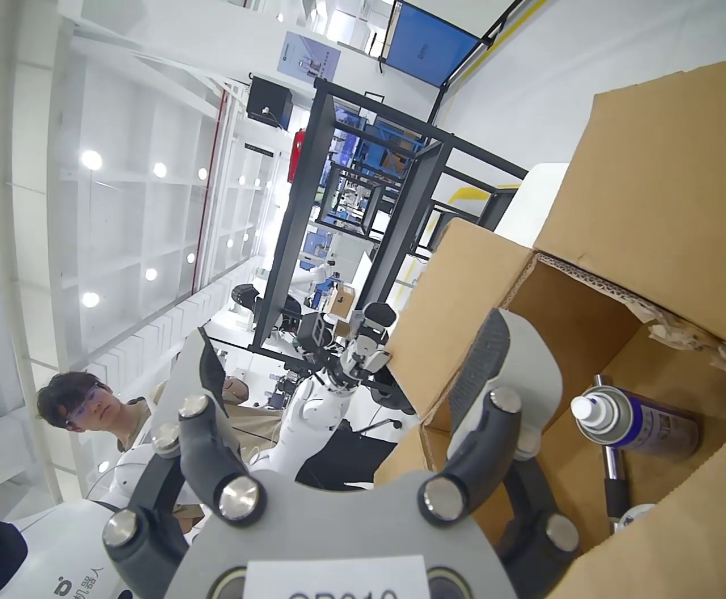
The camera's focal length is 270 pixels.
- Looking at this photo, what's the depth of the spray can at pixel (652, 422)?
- 175 mm.
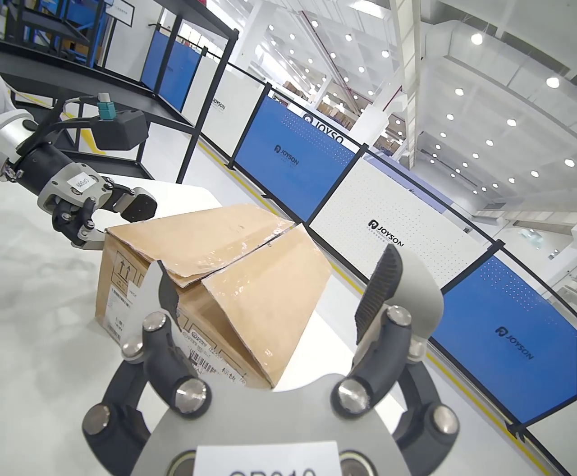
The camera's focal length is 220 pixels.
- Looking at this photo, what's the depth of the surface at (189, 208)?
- 642 mm.
